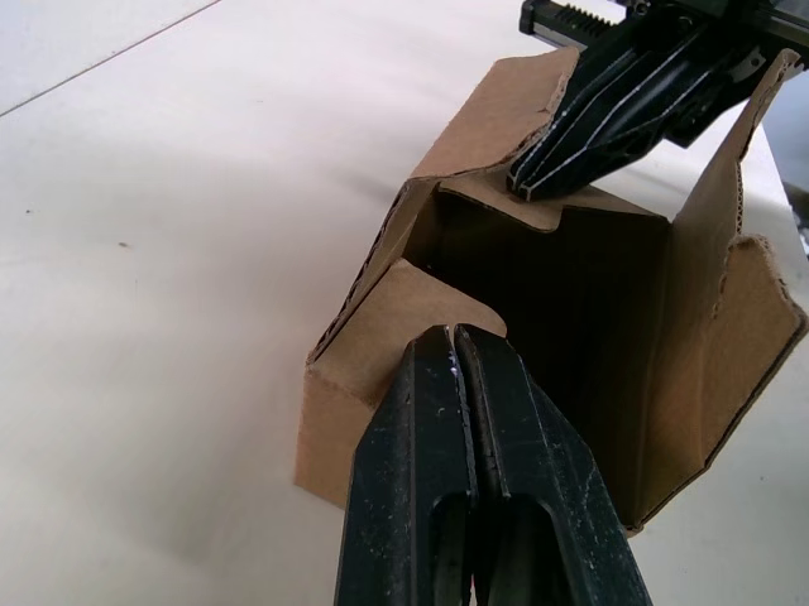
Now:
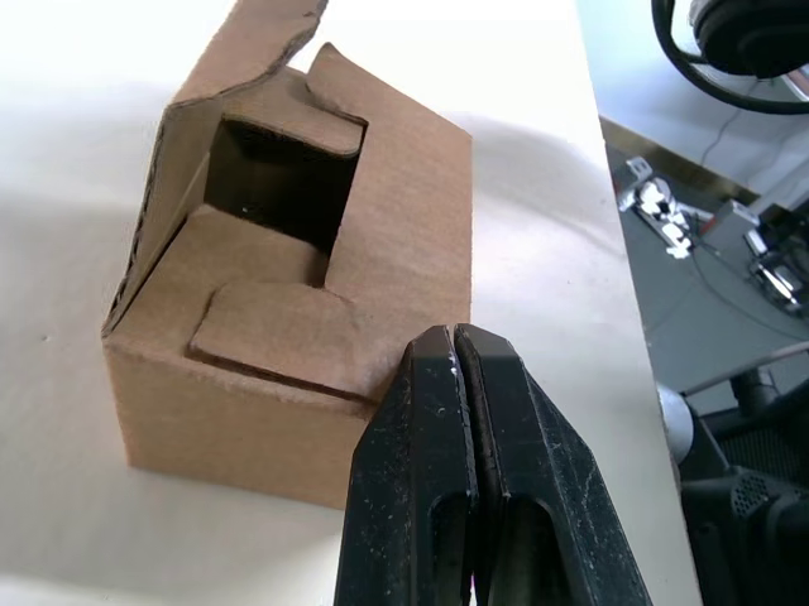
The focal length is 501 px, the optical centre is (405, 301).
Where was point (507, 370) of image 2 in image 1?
on the gripper
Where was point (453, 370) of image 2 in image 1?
on the gripper
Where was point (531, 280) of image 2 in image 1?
hidden
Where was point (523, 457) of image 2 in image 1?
on the gripper
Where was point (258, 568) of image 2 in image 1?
out of view
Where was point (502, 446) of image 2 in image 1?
on the gripper
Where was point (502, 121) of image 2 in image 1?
[692, 181]
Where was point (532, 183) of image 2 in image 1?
hidden
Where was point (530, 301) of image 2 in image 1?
hidden
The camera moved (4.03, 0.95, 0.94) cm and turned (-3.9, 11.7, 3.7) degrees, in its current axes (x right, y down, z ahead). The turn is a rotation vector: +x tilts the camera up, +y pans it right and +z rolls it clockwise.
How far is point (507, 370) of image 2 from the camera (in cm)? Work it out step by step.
In image 1: it moves with the camera, so can't triangulate
Depth ≈ 7.4 cm
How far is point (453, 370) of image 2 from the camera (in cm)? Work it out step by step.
In image 1: it moves with the camera, so can't triangulate
Depth ≈ 7.5 cm
